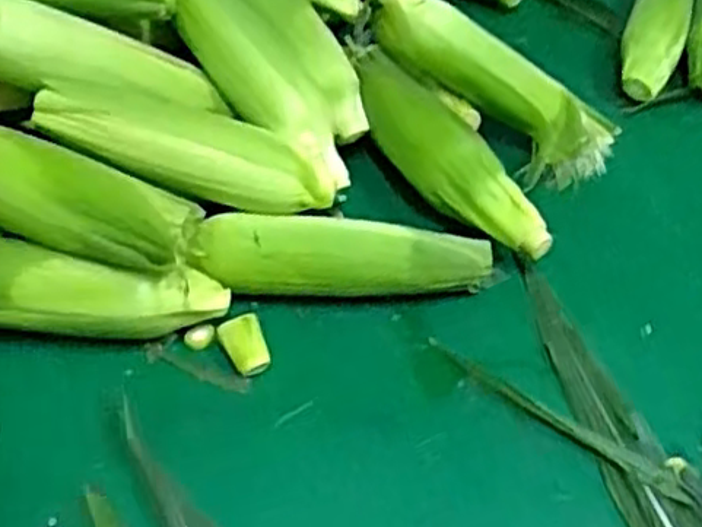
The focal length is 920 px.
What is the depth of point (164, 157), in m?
0.589
